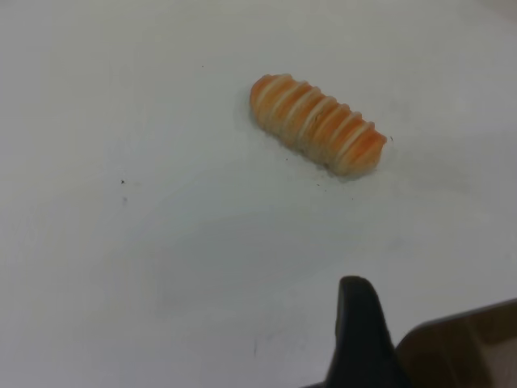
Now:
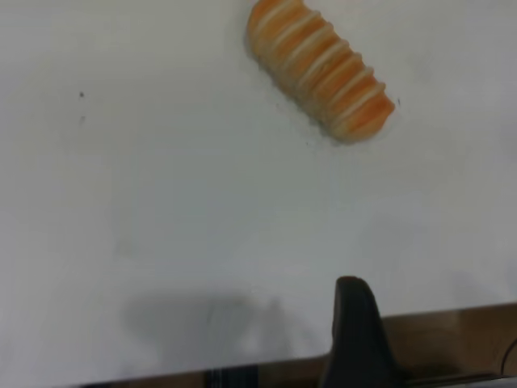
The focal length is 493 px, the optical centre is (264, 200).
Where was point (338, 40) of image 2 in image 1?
[325, 97]
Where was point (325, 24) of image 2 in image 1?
[313, 88]
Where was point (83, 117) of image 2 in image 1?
[126, 198]
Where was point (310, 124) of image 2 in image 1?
[317, 169]
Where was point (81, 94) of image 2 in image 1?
[123, 182]
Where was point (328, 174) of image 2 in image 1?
[342, 207]
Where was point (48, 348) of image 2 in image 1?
out of view
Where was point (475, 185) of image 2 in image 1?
[478, 194]
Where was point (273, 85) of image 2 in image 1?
[280, 145]
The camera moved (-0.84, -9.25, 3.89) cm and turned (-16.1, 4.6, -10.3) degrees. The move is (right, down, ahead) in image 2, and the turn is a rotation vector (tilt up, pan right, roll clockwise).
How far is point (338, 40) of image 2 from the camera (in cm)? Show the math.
Same point in image 1: (325, 97)
Lens distortion: small
Without the rotation = (325, 97) rotated by (16.1, -4.6, 10.3) degrees = (322, -48)
Disparity in y = -48 − 40 = -88 px
Pixels from centre = -48 − 200 = -248 px
Depth = (focal length × move down − pixels from centre × move ahead) ÷ disparity = (493 × (-9.25) − (-248) × 3.89) ÷ (-88) = (-4560.25 − (-964.72)) ÷ (-88) = -3595.53 ÷ (-88) = 40.9 cm
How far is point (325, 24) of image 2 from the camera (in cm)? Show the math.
Same point in image 1: (313, 88)
Lens distortion: small
Without the rotation = (313, 88) rotated by (16.1, -4.6, 10.3) degrees = (311, -61)
Disparity in y = -61 − 24 = -85 px
Pixels from centre = -61 − 200 = -261 px
Depth = (focal length × move down − pixels from centre × move ahead) ÷ disparity = (493 × (-9.25) − (-261) × 3.89) ÷ (-85) = (-4560.25 − (-1015.29)) ÷ (-85) = -3544.96 ÷ (-85) = 41.7 cm
